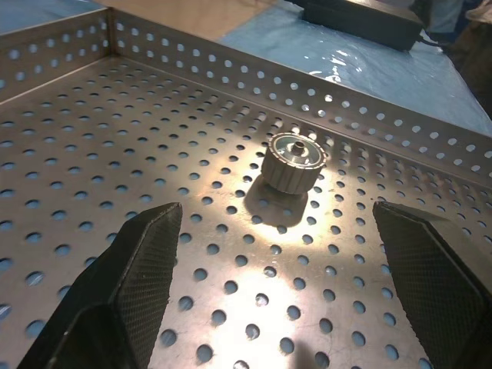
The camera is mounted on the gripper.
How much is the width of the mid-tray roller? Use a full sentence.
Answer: For the mid-tray roller, the width is 1.3 in.
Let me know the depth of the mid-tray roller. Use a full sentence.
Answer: The mid-tray roller sits 6.9 in from the camera.
